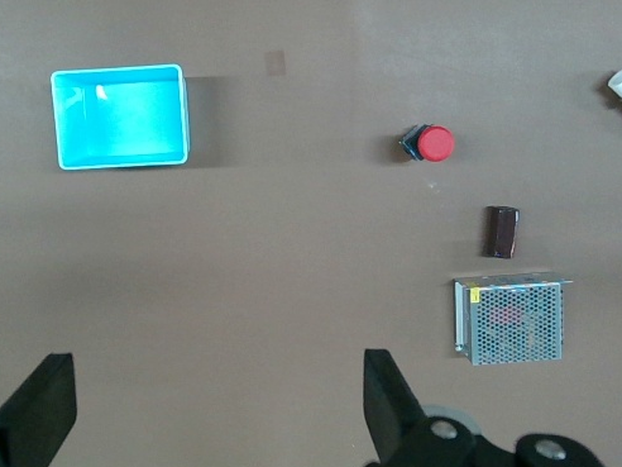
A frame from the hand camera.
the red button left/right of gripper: right
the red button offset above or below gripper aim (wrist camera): 6.7 centimeters up
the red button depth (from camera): 52.4 centimeters
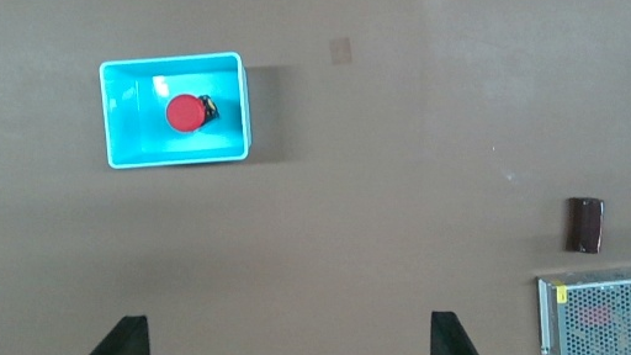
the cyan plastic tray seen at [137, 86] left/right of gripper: left
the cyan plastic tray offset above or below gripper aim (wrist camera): 9.4 centimeters up
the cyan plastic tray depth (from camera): 54.5 centimeters
